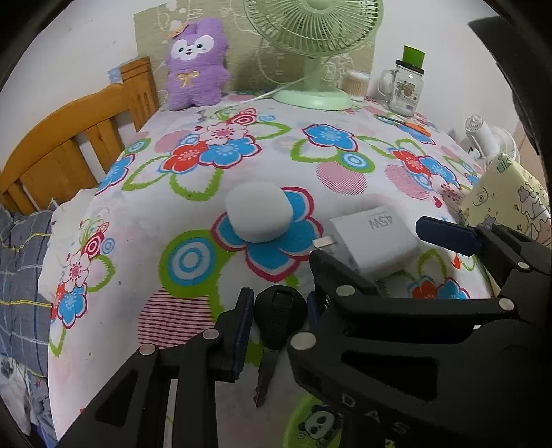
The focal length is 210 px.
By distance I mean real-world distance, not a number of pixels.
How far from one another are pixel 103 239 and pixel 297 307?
18.1 centimetres

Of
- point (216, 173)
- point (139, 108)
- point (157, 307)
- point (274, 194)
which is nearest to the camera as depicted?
point (157, 307)

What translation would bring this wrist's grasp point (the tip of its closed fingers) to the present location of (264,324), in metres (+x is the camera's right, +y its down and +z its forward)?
(-0.007, 0.012, -0.019)

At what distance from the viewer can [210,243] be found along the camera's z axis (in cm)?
15.0

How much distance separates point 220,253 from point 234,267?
0.052 ft

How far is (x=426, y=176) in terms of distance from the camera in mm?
218

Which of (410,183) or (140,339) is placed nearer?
(140,339)

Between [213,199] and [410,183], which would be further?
[410,183]

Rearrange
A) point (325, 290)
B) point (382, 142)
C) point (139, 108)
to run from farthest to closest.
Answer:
point (139, 108), point (382, 142), point (325, 290)

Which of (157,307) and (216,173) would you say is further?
(216,173)

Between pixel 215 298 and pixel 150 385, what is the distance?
0.263 ft

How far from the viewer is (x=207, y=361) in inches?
2.45

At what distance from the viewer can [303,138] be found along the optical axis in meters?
0.251

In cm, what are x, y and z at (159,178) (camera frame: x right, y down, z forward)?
(-12.9, -6.8, 19.8)

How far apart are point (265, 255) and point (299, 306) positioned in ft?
0.146

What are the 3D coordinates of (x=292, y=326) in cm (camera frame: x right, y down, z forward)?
(0.8, 4.7, 11.1)

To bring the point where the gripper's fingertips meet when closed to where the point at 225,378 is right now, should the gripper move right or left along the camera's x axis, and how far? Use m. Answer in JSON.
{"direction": "left", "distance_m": 0.019}

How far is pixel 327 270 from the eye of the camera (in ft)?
0.322

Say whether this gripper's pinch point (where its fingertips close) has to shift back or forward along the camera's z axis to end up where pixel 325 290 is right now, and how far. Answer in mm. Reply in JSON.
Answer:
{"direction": "back", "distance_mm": 44}

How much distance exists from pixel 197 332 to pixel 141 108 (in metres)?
0.514

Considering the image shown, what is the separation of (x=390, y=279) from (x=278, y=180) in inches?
5.16

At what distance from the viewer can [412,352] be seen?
0.133ft

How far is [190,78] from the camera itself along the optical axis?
28.8 centimetres

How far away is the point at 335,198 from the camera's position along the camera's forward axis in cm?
18.2

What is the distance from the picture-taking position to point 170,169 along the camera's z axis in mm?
206

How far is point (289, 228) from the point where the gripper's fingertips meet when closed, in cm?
5.4

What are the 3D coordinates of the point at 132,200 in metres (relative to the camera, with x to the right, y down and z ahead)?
(-0.150, -0.042, 0.178)
